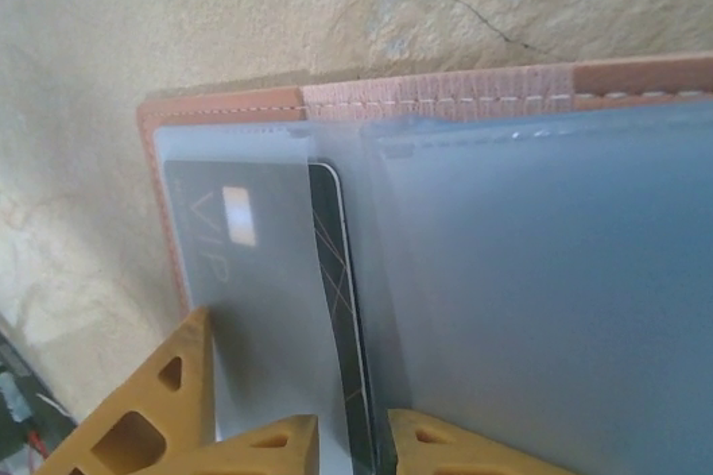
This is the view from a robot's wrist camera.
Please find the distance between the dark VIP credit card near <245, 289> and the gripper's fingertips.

Approx. 4 cm

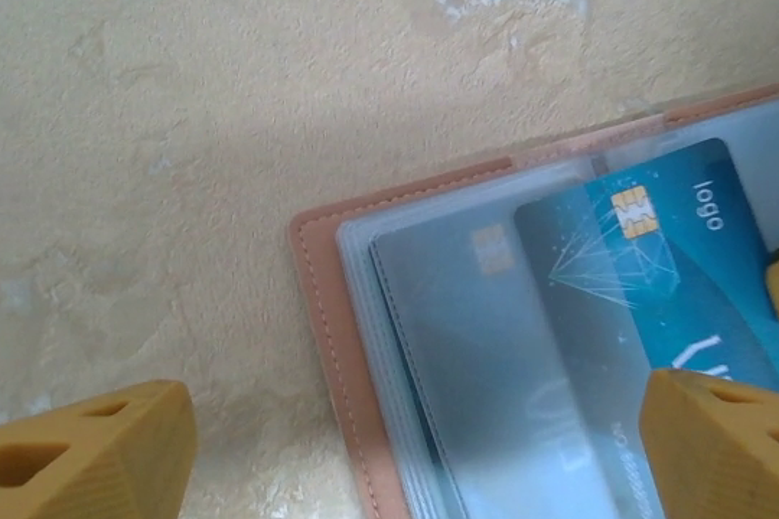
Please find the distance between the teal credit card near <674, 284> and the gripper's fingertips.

Approx. 7 cm

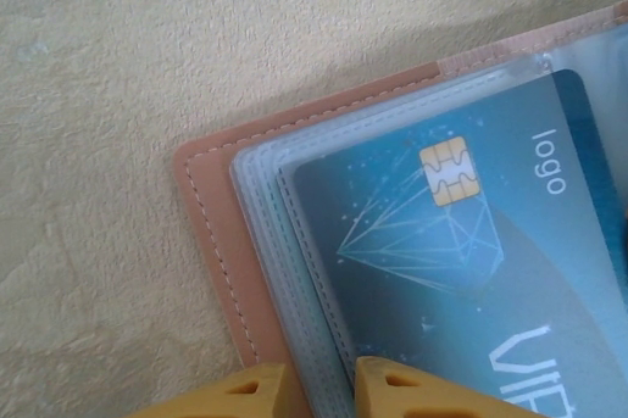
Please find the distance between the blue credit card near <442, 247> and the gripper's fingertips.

Approx. 4 cm

